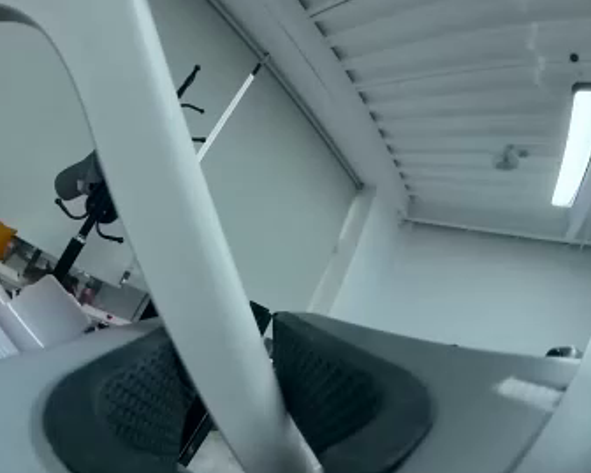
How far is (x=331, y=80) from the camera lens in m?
1.851

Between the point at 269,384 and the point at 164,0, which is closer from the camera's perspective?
the point at 269,384

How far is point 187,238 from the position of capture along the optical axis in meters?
0.071

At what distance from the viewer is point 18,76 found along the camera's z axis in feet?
2.091

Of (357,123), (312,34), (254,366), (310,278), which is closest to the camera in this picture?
(254,366)

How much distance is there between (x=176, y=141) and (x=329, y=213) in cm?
255.9

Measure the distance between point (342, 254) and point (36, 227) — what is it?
2.473 m

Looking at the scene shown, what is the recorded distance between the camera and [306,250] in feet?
7.957

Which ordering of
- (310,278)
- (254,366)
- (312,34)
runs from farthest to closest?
1. (310,278)
2. (312,34)
3. (254,366)

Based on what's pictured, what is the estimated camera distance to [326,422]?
8.4 centimetres

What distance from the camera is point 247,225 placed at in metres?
1.852

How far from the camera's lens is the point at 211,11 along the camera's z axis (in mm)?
1284

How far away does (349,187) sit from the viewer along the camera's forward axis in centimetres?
278.5

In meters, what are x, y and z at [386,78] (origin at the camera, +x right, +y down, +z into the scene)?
(0.774, -1.218, 1.893)

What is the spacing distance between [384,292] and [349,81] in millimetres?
2389

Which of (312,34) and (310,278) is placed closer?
(312,34)

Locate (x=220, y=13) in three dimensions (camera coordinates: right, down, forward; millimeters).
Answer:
(-433, -1469, 1322)

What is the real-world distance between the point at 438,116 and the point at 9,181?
292.8cm

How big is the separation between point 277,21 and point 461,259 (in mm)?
3122

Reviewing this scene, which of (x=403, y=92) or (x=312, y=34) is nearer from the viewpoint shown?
(x=312, y=34)

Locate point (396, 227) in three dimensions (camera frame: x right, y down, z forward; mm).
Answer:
(1287, -89, 3417)

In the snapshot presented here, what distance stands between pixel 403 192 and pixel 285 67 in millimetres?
2127

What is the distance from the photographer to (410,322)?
3025mm
